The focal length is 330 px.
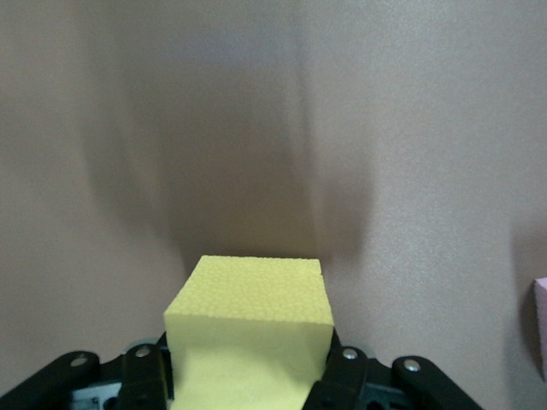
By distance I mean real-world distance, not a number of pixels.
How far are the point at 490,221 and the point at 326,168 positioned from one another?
0.080 meters

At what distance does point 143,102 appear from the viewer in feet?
0.539

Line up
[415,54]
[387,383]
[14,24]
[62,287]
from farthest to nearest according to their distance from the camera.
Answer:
[62,287]
[14,24]
[415,54]
[387,383]

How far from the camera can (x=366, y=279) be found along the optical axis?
0.556 ft

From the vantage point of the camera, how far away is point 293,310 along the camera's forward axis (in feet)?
0.390

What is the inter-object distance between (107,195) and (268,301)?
11.4 cm

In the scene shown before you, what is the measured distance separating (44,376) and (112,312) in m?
0.106

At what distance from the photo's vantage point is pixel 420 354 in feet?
0.573

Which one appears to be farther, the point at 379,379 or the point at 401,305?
the point at 401,305

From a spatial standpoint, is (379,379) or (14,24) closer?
(379,379)

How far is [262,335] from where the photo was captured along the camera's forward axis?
11.3cm

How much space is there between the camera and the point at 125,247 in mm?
186

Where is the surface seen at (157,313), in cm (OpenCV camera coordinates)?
(-7.0, 6.1, 19.4)

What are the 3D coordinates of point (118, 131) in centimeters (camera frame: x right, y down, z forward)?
(-8.1, -4.0, 17.0)

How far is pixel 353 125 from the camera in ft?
0.499

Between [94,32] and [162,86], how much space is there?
0.138ft

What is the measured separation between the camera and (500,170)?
147 millimetres
